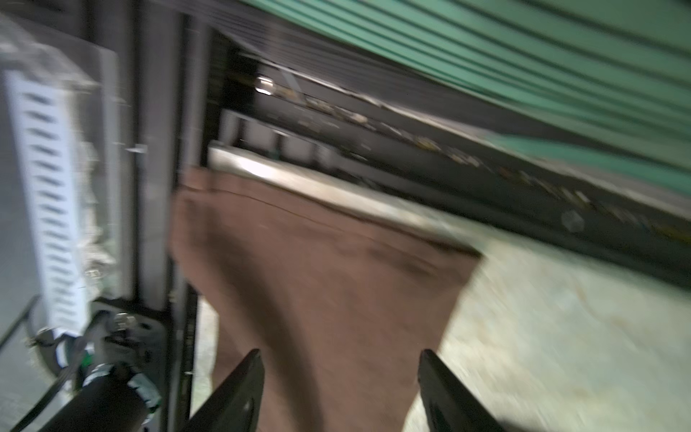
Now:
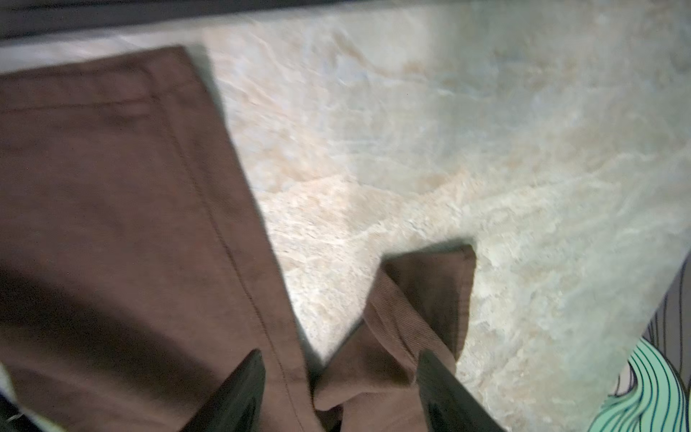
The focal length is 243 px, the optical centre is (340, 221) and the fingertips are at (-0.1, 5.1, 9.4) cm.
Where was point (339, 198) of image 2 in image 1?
[500, 366]
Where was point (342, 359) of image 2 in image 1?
out of view
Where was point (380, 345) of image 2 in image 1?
out of view
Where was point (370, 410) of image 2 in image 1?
out of view
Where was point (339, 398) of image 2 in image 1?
out of view
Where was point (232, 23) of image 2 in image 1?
[513, 244]
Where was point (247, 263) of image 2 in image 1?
[406, 372]
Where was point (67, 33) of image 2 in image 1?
[413, 206]
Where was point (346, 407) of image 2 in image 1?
out of view
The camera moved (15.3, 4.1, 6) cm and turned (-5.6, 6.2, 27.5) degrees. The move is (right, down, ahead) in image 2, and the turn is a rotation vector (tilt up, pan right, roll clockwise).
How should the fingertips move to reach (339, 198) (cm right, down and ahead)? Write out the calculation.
Match in image 1: (500, 366)
Lens distortion: small
Corrected for the turn = (500, 366) rotated by (5.6, -6.2, -27.5) degrees = (498, 254)
Shift in x = 498 - 339 = 159 px
Pixels from centre = 498 - 340 = 158 px
Depth = (focal length * move right - pixels from centre * move ahead) / shift = (243 * 15.3 - 158 * 6) / 159 = (3717.9 - 948) / 159 = 2769.9 / 159 = 17.4 cm
Right of the camera = (x - centre x) * depth / focal length = (339 - 340) * 17.4 / 243 = -0.1 cm
Down from the camera = (y - centre y) * depth / focal length = (198 - 221) * 17.4 / 243 = -1.6 cm
From the fingertips = (right, down, depth) - fingertips = (-0.1, -1.6, 17.4) - (-0.1, 5.1, 9.4) = (0.0, -6.7, 8.0) cm
Would closing now pinch that exact spot? no
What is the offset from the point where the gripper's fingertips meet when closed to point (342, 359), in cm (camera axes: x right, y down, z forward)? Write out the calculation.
Match in image 1: out of view, so can't triangulate
Estimated depth: about 21.9 cm
Right of the camera: about 0.2 cm
Down from the camera: about 11.6 cm
From the fingertips = (right, down, depth) - fingertips = (0.2, 11.6, 21.9) - (-0.1, 5.1, 9.4) = (0.3, 6.5, 12.5) cm
Would closing now pinch that exact spot? no
